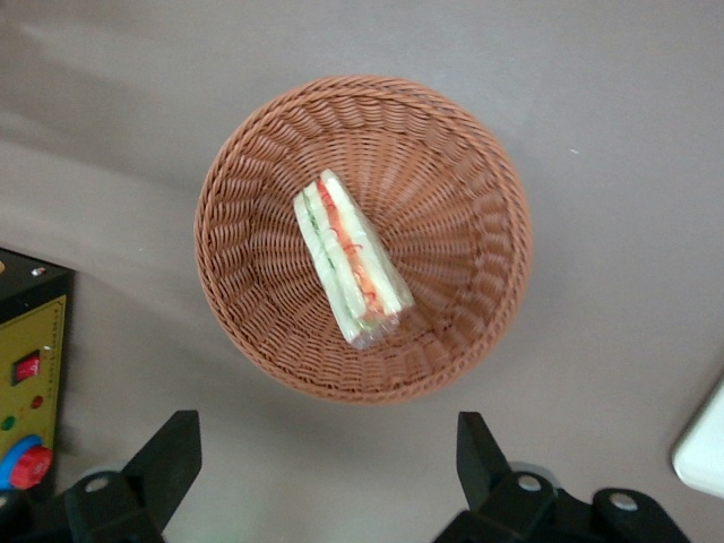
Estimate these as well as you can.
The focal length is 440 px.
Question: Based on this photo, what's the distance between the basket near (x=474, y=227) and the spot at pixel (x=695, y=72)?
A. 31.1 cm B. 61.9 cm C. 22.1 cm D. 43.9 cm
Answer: C.

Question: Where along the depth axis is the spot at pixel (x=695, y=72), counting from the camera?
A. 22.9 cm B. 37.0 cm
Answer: B.

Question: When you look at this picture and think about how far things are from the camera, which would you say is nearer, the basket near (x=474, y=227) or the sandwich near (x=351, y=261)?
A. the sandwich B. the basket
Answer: A.

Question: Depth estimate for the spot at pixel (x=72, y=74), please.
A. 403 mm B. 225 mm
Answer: A.

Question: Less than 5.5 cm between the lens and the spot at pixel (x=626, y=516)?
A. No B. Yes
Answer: A.

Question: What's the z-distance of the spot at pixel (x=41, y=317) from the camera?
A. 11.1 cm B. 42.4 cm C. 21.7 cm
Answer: B.

